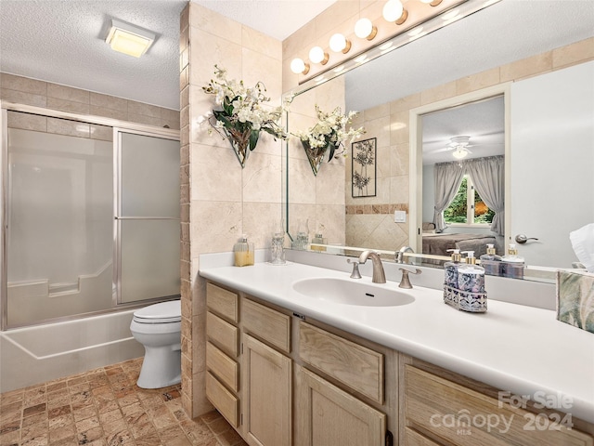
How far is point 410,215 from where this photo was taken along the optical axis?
140 centimetres

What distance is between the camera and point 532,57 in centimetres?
105

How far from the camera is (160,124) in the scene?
132 inches

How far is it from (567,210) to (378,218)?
74 centimetres

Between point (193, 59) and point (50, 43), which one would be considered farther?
point (50, 43)

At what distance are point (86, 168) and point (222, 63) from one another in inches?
66.5

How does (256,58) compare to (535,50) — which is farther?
(256,58)

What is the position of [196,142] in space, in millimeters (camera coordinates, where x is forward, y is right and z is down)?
(1731, -565, -451)

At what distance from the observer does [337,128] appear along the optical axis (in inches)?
70.1

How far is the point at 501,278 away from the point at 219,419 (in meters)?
1.63

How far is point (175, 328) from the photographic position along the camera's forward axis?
6.81 feet

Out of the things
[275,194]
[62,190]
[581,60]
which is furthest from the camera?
[62,190]

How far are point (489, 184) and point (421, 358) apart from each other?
0.74 metres

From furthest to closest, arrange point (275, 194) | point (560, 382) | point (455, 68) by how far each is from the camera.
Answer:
point (275, 194) → point (455, 68) → point (560, 382)

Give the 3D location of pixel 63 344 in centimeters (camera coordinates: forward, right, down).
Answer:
(230, -174, 91)

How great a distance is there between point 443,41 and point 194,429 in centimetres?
226

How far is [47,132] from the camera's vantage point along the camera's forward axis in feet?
8.31

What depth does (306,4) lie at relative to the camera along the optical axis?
5.85 feet

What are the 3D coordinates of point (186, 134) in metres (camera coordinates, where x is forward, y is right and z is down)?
(1.75, -0.63, -0.50)

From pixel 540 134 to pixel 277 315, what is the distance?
113 cm

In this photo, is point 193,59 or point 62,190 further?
point 62,190

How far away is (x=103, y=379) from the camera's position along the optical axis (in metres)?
2.21

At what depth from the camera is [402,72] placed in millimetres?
1468
